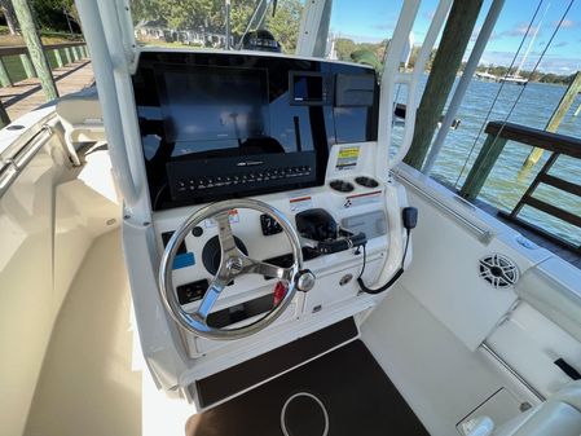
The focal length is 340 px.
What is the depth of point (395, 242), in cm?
124.0
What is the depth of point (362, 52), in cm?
120.4
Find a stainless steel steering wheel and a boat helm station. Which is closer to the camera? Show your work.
Stainless steel steering wheel: pixel (232, 271), depth ≈ 85.1 cm
Boat helm station: pixel (260, 198), depth ≈ 105.2 cm
Comparison: 85.1 < 105.2
Closer to the camera: stainless steel steering wheel
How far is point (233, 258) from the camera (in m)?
0.852
